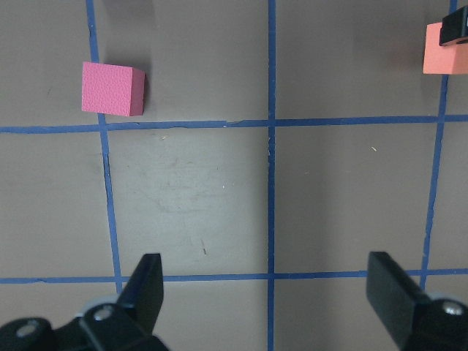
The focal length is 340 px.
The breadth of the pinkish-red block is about 8.0 centimeters.
